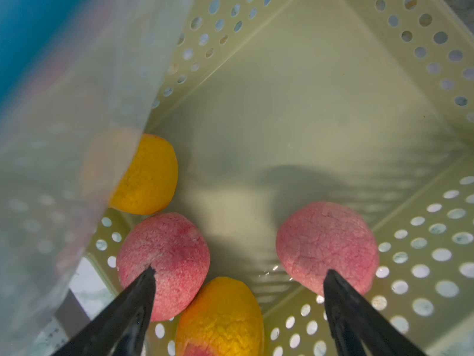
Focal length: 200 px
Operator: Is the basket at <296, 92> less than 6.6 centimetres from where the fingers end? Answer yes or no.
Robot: no
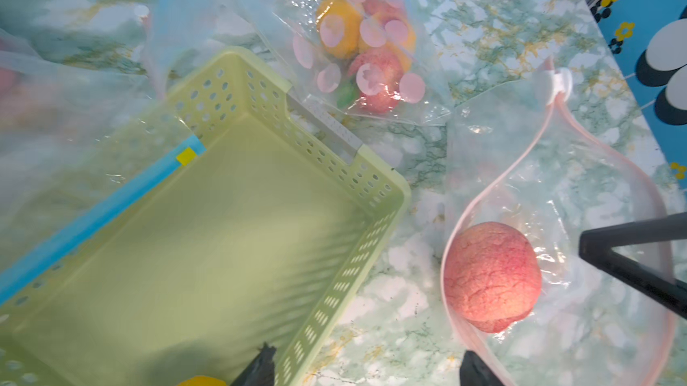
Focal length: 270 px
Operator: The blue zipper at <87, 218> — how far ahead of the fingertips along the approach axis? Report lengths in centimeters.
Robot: 12.3 centimetres
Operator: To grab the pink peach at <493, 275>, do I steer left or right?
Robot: right
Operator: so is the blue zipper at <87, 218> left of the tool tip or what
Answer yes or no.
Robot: yes
